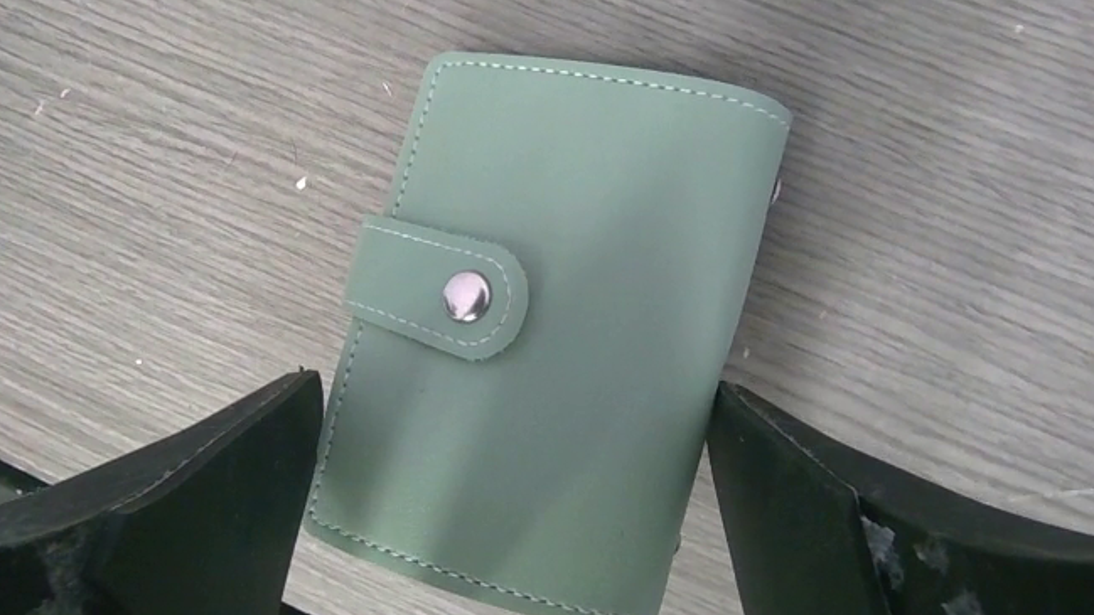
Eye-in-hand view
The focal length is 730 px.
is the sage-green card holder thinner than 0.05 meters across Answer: no
